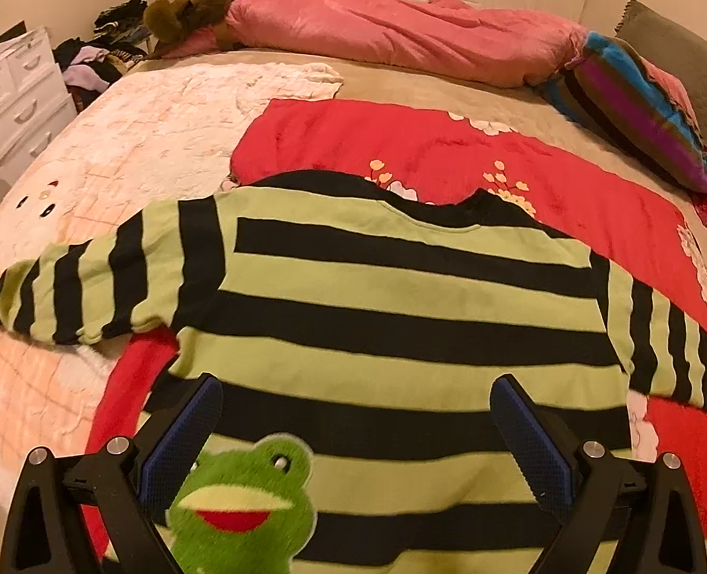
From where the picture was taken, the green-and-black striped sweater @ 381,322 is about 27.1 centimetres away.
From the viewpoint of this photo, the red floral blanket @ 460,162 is 41.0 centimetres away.
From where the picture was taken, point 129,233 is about 28.8 centimetres away.
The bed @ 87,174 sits 38.9 centimetres from the camera.
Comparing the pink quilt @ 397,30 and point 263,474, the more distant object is the pink quilt @ 397,30.
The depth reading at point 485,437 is 21.2 centimetres.
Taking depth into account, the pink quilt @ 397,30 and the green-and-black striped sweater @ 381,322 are 70.3 centimetres apart.
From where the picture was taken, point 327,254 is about 30.1 centimetres away.
